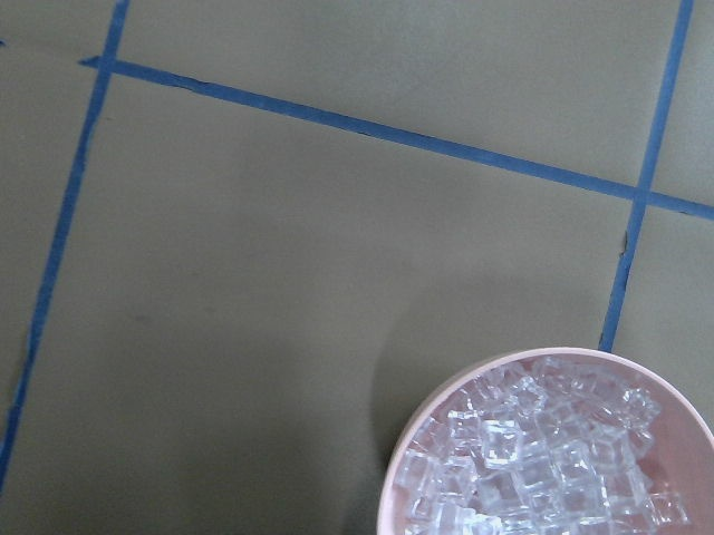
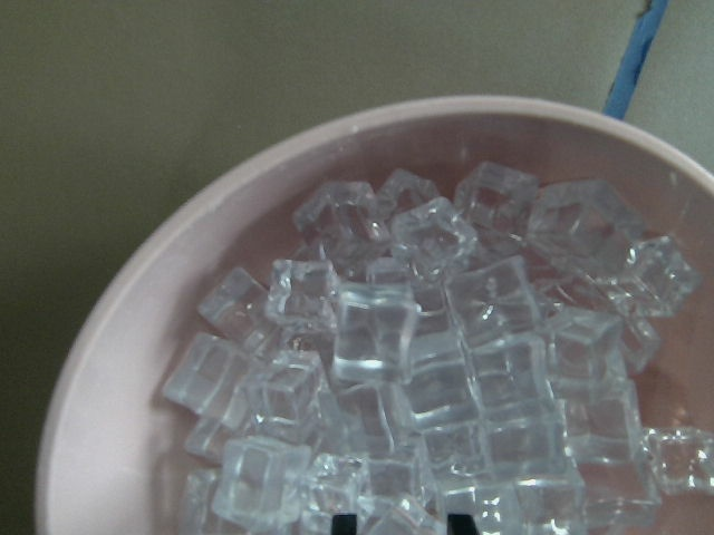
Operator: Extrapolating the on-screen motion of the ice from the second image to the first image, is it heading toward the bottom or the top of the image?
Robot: The bottom.
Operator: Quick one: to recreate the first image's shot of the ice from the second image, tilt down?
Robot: No.
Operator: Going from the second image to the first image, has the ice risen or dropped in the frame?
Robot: Dropped.
